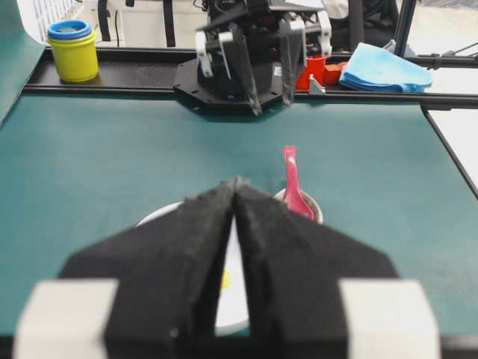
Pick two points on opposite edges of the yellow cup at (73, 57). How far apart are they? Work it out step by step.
Real size ≈ 6.8 cm
Endpoints: (54, 61), (96, 54)
Size in the image = √((96 − 54)² + (61 − 54)²) = 43 px
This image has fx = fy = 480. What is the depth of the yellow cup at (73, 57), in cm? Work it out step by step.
Depth = focal length × real size / size in the image = 480 × 6.8 / 43 = 75.9 cm
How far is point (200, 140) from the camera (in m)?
0.654
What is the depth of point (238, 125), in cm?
68.9
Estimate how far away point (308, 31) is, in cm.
43.6
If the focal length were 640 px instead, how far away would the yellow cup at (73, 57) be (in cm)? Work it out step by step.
Depth = focal length × real size / size in the image = 640 × 6.8 / 43 = 101.2 cm
